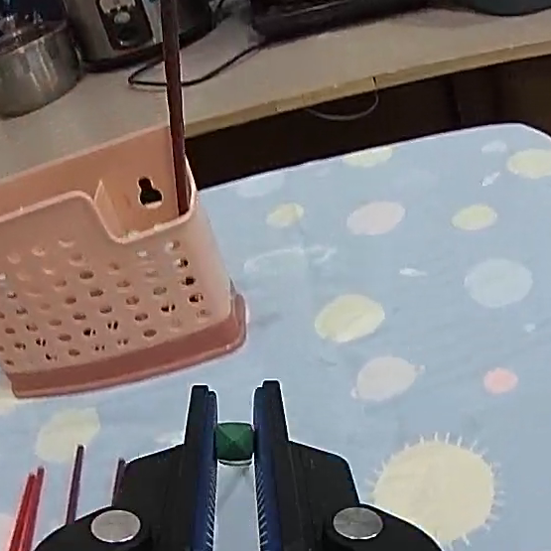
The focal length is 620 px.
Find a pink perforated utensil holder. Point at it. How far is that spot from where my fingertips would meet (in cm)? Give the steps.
Where the fingertips would meet: pixel (242, 424), depth ~ 12.9 cm
Pink perforated utensil holder: pixel (70, 270), depth ~ 37.2 cm
Ahead = object depth - fingertip depth = 37.2 - 12.9 = 24.3 cm
Right of the fingertips ~ -10.4 cm
Down from the fingertips ~ -2.6 cm
Straight-line distance = sqrt(ahead**2 + right**2 + down**2) = sqrt(24.3**2 + (-10.4)**2 + (-2.6)**2) = 26.6 cm
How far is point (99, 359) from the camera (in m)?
0.415
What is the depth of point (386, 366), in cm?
35.7
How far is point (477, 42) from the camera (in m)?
0.671
